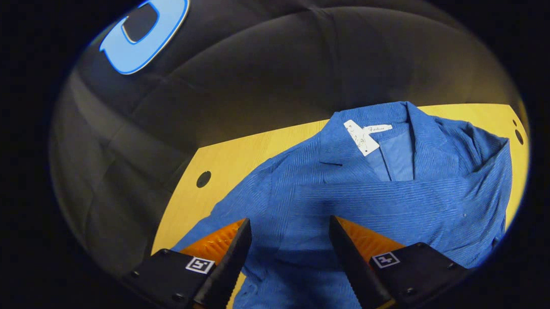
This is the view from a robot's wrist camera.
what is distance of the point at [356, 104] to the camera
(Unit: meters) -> Around 0.276 m
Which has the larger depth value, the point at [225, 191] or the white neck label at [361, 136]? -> The point at [225, 191]
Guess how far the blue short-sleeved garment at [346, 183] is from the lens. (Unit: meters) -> Around 0.207 m
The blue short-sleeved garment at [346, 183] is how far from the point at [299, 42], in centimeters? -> Around 25.0 cm
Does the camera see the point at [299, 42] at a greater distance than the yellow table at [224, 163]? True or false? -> False
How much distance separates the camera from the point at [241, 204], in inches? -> Around 10.2 in
